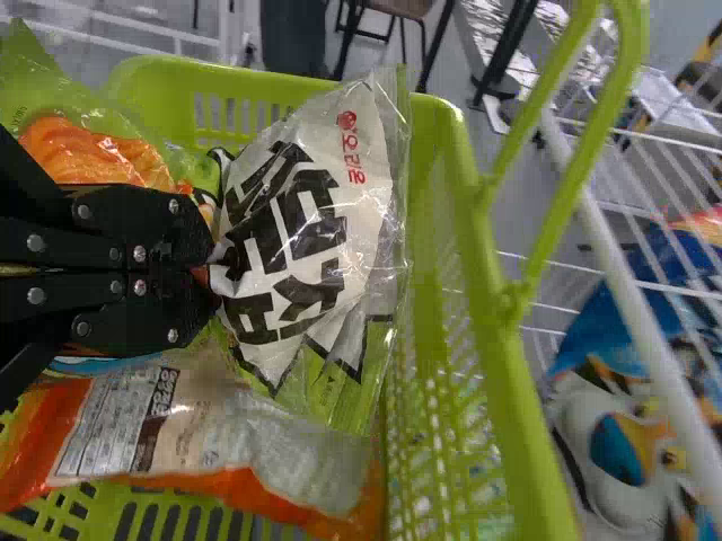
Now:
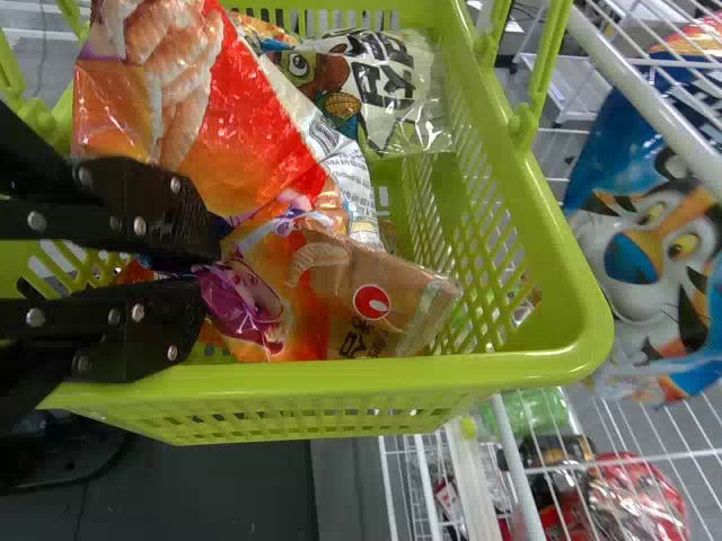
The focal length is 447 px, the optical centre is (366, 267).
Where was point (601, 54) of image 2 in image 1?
[612, 270]
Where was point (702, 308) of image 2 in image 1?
[690, 538]
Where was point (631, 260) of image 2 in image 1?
[618, 452]
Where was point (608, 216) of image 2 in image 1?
[601, 390]
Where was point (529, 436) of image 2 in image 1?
out of view
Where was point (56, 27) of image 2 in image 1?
[102, 33]
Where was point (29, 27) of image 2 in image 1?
[76, 29]
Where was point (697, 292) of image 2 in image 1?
[686, 519]
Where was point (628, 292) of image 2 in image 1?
[610, 487]
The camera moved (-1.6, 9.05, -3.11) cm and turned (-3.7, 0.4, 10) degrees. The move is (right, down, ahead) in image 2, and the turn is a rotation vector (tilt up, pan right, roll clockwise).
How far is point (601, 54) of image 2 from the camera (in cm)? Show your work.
Same point in image 1: (612, 270)
Lens distortion: small
With the camera's turn undone = (612, 270) rotated by (3.7, -0.4, -10) degrees = (603, 199)
Disparity in y = 199 - 54 = 145 px
Pixels from centre = 199 - 267 = -68 px
Depth = (focal length * move down - pixels from centre * move ahead) / disparity = (447 * 9.05 - (-68) * (-3.11)) / 145 = (4045.35 - 211.48) / 145 = 3833.87 / 145 = 26.4 cm
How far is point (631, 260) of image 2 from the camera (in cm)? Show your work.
Same point in image 1: (618, 452)
Lens distortion: small
With the camera's turn undone = (618, 452) rotated by (3.7, -0.4, -10) degrees = (634, 374)
Disparity in y = 374 - 260 = 114 px
Pixels from centre = 374 - 267 = 107 px
Depth = (focal length * move down - pixels from centre * move ahead) / disparity = (447 * 9.05 - 107 * (-3.11)) / 114 = (4045.35 - (-332.77)) / 114 = 4378.12 / 114 = 38.4 cm
